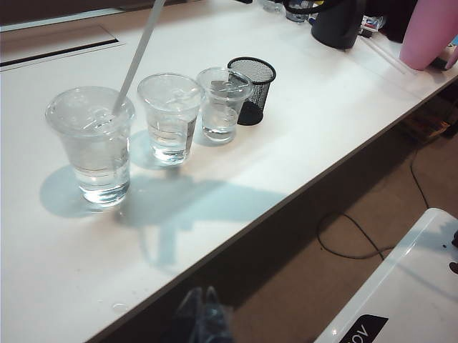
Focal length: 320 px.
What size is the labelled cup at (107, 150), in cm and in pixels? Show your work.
Actual size ≈ 15.2 cm
Endpoints: (77, 88), (127, 189)
Apparent size = sqrt((127 - 77)^2 + (189 - 88)^2) = 113 px
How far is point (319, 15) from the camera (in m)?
0.963
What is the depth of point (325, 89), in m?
0.799
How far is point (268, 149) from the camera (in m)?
0.610
